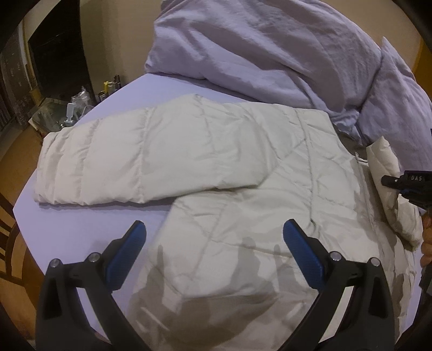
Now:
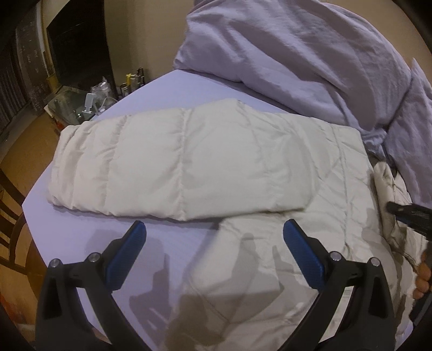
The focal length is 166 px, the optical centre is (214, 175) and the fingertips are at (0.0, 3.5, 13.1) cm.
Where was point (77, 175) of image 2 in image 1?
[57, 174]
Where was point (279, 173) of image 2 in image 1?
[227, 153]
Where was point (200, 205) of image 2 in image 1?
[155, 187]
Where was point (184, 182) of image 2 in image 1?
[142, 170]
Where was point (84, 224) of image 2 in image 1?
[64, 217]
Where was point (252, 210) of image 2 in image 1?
[200, 188]
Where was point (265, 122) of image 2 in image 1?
[219, 111]
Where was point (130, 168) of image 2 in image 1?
[100, 162]
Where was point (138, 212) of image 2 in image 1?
[105, 199]
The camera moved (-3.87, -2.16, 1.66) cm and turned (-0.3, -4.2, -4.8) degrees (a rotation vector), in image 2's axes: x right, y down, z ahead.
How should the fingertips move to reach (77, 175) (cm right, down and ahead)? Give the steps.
Same point in image 1: (57, 174)
Lens distortion: too large to triangulate
Depth ≈ 16.3 cm
Right of the camera ≈ -18.2 cm
Down from the camera ≈ 0.0 cm
From the fingertips = (right, down, depth) - fingertips = (-18.2, 0.0, 16.3) - (0.0, 3.5, 13.1) = (-18.2, -3.5, 3.2) cm
Between the fingers? no
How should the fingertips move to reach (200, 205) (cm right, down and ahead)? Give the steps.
Same point in image 1: (155, 187)
Lens distortion: too large to triangulate
Depth ≈ 16.0 cm
Right of the camera = (x - centre x) × depth / focal length = (200 - 214) × 16.0 / 166 = -1.3 cm
Down from the camera = (y - centre y) × depth / focal length = (205 - 175) × 16.0 / 166 = 2.9 cm
From the fingertips = (right, down, depth) - fingertips = (-1.3, 2.9, 16.0) - (0.0, 3.5, 13.1) = (-1.3, -0.6, 2.9) cm
Between the fingers? no
